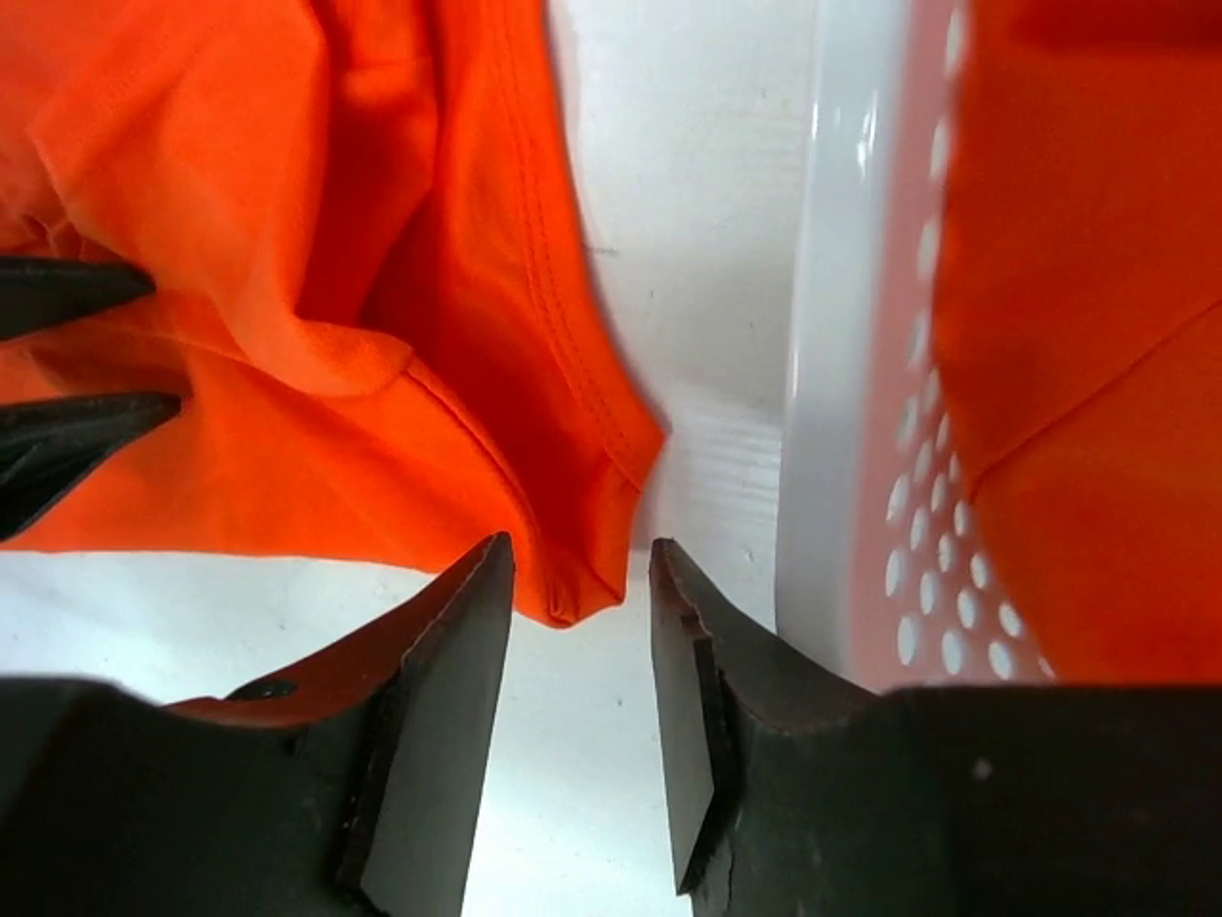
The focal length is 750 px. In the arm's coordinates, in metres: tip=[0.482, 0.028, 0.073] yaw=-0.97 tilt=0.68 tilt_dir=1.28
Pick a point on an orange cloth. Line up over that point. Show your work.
Orange cloth: pixel (333, 176)
Going straight down, the gripper lands at: (685, 463)
Offset right in the picture ≈ -0.091 m
Offset up in the picture ≈ 0.070 m
Picture right, in the arm's axes = (cos(yaw), sin(yaw)) = (cos(-0.97), sin(-0.97)) = (0.565, -0.825)
Picture up, in the arm's axes = (-sin(yaw), cos(yaw)) = (0.825, 0.565)
Move = offset right × picture right + offset up × picture up = -0.091 × (0.565, -0.825) + 0.070 × (0.825, 0.565) = (0.006, 0.115) m
Goal = tip + move = (0.482, 0.028) + (0.006, 0.115) = (0.488, 0.143) m
Distance to move = √(0.006² + 0.115²) = 0.115 m
Lined up to begin with (within 0.02 m)? 0.115 ≥ 0.02, so no
